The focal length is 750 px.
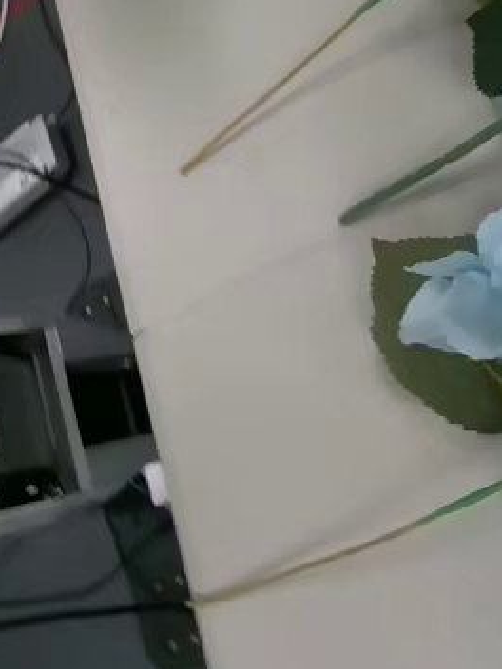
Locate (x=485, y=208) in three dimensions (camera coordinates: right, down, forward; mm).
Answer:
(110, -60, 350)

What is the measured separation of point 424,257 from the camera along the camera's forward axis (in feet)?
1.13

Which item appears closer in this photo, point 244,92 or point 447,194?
point 447,194

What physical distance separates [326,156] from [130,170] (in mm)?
138

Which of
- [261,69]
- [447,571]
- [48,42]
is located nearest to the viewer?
[447,571]

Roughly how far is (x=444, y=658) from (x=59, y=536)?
1.27 m

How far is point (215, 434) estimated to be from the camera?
421mm

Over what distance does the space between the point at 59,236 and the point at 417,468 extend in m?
1.29

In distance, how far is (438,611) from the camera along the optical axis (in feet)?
1.16

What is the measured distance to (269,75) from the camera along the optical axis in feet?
1.37

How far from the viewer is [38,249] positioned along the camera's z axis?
1560mm

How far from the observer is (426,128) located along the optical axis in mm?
367

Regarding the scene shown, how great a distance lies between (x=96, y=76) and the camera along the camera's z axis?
489mm

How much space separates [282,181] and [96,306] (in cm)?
110.4

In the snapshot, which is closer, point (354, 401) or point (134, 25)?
point (354, 401)

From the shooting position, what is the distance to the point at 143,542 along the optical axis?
1.40 m

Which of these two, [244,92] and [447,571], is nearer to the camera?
[447,571]

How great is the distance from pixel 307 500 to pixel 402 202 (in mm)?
158

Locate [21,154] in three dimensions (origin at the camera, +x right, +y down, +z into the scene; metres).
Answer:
(-0.490, -0.384, 1.549)

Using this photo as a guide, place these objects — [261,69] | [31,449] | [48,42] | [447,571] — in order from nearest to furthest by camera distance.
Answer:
1. [447,571]
2. [261,69]
3. [31,449]
4. [48,42]

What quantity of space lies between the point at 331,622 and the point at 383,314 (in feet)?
0.50

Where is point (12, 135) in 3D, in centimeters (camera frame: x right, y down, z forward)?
(-52.1, -43.3, 157.4)

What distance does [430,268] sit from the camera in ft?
0.95
